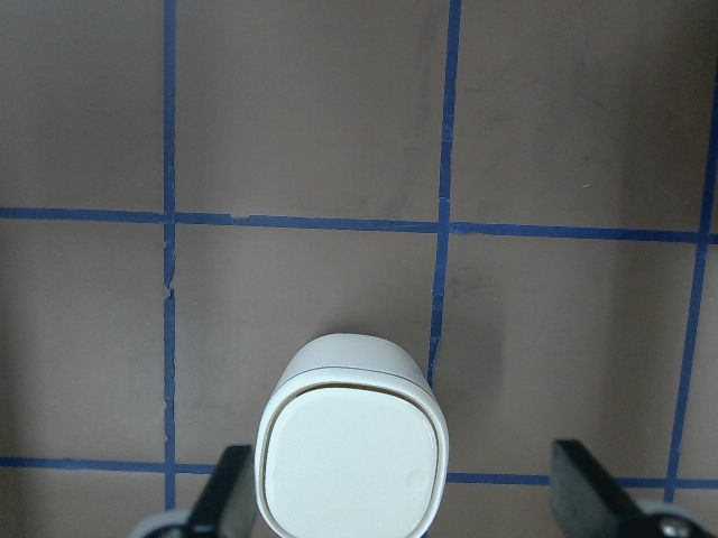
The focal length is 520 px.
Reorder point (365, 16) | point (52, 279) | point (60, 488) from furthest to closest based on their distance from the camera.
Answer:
point (60, 488) > point (52, 279) > point (365, 16)

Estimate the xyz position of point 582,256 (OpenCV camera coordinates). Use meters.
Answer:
(0.195, -0.008, 0.465)

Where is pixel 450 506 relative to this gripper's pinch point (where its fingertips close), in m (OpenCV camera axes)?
(0.070, 0.171, 0.338)

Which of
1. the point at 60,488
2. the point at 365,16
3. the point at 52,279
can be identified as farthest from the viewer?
the point at 60,488

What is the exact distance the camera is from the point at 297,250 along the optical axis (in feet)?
1.515

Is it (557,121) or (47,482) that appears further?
(47,482)

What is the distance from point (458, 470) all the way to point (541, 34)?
0.399 metres

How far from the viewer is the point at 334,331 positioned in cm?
47.3

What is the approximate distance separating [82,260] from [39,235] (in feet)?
0.139

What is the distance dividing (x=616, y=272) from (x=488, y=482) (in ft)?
0.754

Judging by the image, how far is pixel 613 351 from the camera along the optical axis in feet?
1.568

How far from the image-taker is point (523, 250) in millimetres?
464

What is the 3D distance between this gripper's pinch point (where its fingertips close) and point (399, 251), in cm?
31.3

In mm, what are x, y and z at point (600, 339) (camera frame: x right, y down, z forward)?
(216, 68, 476)

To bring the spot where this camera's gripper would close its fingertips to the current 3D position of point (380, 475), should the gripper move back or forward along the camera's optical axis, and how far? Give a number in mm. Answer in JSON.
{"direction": "forward", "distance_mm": 187}

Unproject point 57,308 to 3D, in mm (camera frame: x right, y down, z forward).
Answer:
(-279, 39, 468)

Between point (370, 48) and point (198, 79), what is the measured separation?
148mm

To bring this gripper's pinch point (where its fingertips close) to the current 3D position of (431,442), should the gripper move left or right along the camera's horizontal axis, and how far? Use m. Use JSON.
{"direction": "right", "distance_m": 0.033}

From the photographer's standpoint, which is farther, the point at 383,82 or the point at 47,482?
the point at 47,482

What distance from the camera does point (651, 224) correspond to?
1.514ft

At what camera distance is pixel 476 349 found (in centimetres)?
47.7

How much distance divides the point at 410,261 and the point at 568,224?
0.473 feet

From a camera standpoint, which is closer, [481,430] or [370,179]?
[370,179]

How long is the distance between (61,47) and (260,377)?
33.1 cm

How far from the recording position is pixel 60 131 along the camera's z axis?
0.443 m

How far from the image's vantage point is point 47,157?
44.7 centimetres

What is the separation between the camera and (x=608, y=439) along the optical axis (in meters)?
0.490
